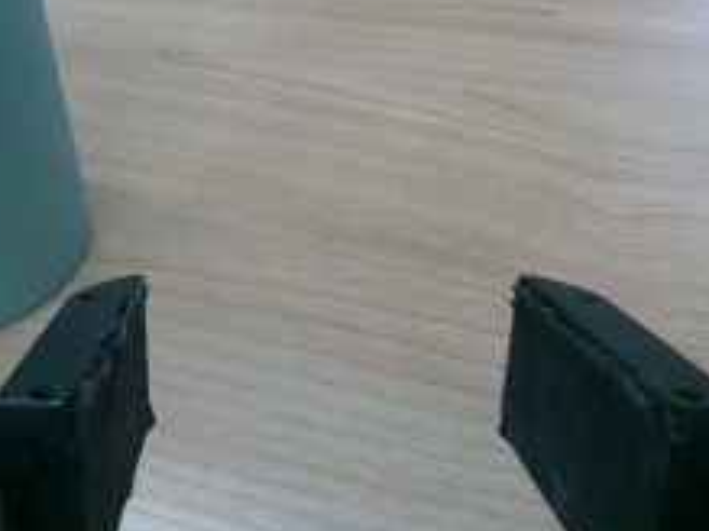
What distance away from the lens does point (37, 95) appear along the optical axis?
0.15 m

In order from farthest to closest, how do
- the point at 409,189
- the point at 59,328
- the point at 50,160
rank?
1. the point at 409,189
2. the point at 50,160
3. the point at 59,328

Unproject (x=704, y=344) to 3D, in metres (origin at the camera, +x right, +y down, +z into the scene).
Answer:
(0.085, 0.020, 0.184)

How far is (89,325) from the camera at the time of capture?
82 millimetres

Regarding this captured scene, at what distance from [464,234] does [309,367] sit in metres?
0.06

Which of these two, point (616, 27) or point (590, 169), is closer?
point (590, 169)

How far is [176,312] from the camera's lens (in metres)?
0.19

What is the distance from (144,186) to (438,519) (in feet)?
0.44

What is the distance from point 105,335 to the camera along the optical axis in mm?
81

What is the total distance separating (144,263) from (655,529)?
0.15m

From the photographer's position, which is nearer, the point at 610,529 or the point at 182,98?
the point at 610,529

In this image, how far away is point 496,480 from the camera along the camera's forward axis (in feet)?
0.52

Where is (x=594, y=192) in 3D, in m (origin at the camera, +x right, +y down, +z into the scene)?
(0.070, -0.021, 0.219)

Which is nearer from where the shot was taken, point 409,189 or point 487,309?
point 487,309

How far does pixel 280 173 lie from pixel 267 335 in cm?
6.2

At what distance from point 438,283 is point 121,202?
10.0 centimetres

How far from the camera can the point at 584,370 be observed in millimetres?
87

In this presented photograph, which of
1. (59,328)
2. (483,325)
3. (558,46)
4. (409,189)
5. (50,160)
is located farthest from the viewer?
(558,46)

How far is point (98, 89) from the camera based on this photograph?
25.0 cm

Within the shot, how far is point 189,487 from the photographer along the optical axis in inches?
6.12

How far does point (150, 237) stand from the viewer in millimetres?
204

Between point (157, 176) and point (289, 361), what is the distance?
83 mm

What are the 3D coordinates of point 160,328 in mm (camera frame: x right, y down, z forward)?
(-52, 17, 183)
